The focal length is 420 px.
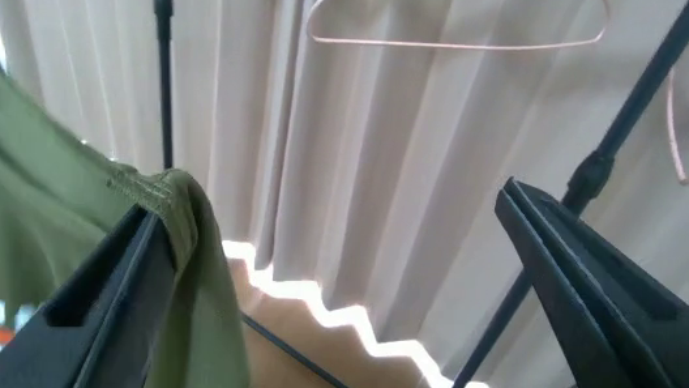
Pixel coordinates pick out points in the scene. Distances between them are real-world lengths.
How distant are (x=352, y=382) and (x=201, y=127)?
2.493ft

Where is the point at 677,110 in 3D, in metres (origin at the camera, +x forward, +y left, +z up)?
(0.660, -0.494, 0.123)

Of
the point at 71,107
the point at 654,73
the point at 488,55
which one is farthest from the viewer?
the point at 71,107

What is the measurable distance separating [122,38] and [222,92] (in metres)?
0.325

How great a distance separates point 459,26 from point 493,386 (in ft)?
2.784

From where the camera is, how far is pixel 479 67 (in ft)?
2.428

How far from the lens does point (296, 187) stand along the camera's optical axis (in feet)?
3.316

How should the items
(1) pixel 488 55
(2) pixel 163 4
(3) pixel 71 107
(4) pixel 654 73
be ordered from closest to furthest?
(4) pixel 654 73
(1) pixel 488 55
(2) pixel 163 4
(3) pixel 71 107

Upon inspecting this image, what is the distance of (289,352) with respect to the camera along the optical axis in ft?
3.442

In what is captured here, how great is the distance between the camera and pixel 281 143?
0.991m

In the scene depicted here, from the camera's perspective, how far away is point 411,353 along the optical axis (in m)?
1.103

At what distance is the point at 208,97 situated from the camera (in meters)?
1.064

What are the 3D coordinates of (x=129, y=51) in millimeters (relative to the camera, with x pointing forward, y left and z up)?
(1060, 550, 365)

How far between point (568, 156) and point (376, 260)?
0.488m

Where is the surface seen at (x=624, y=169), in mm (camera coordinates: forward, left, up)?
(720, -458, 40)

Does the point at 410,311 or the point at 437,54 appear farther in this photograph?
the point at 410,311

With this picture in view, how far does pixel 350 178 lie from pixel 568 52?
1.495 feet

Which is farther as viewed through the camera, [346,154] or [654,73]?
[346,154]

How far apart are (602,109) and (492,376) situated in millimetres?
691

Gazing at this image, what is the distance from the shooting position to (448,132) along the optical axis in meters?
0.818

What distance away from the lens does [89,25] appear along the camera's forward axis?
3.662 ft

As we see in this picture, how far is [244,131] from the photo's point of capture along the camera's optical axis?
1.009 meters

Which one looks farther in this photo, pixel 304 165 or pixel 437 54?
pixel 304 165
